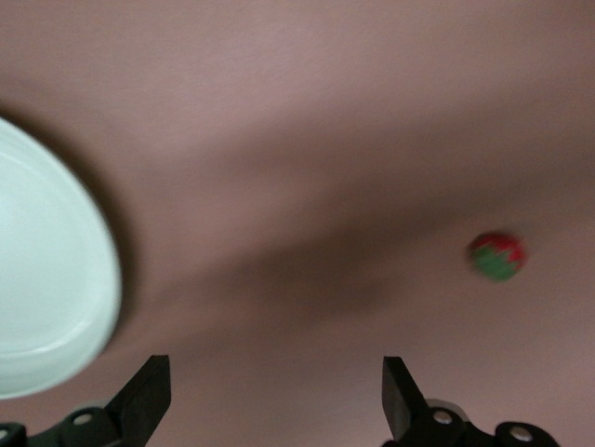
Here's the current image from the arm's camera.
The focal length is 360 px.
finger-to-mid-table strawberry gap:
0.165 metres
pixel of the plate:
x=46, y=279
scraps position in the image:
not in the image
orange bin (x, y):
orange bin not found
